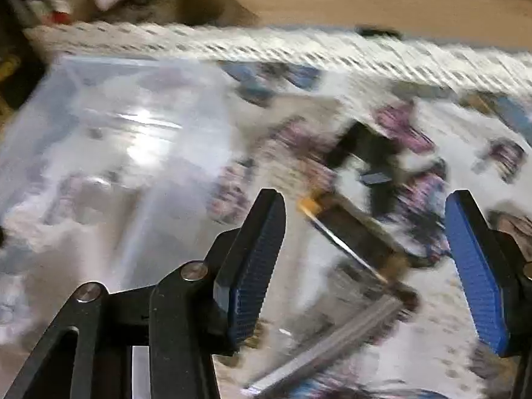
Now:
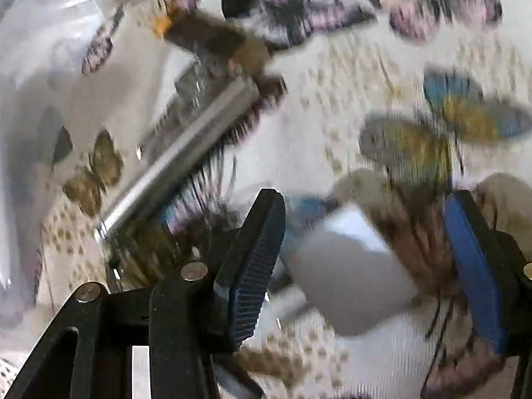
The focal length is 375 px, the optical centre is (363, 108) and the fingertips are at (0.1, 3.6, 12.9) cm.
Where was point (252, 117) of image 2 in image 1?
[393, 325]
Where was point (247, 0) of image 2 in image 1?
[387, 202]
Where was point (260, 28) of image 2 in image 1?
[399, 237]
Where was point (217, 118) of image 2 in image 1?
[367, 324]
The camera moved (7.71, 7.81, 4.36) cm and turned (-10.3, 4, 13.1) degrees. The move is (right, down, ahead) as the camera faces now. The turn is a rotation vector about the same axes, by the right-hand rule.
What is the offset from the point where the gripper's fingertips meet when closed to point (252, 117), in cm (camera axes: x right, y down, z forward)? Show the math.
Match in image 1: (393, 325)
Lens distortion: too large to triangulate
Estimated depth ≈ 16.6 cm
Right of the camera ≈ -5.1 cm
Down from the camera ≈ 0.4 cm
From the fingertips = (right, down, depth) - fingertips = (-5.1, 0.4, 16.6) - (0.1, 3.6, 12.9) = (-5.2, -3.2, 3.7) cm
Would closing now pinch that exact spot? no
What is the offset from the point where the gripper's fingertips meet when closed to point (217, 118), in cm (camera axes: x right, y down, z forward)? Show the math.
Match in image 1: (367, 324)
Lens distortion: too large to triangulate
Estimated depth ≈ 15.9 cm
Right of the camera ≈ -6.5 cm
Down from the camera ≈ 0.4 cm
From the fingertips = (right, down, depth) - fingertips = (-6.5, 0.4, 15.9) - (0.1, 3.6, 12.9) = (-6.6, -3.2, 3.0) cm
Would closing now pinch that exact spot? no
